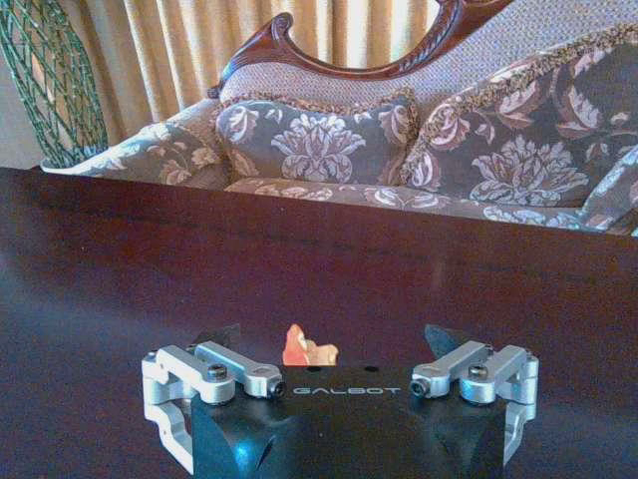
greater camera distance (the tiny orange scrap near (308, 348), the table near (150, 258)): the table
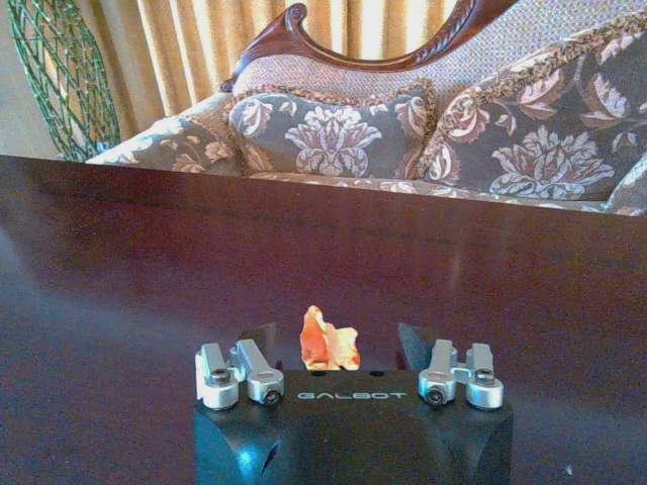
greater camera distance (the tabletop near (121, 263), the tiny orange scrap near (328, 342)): the tabletop
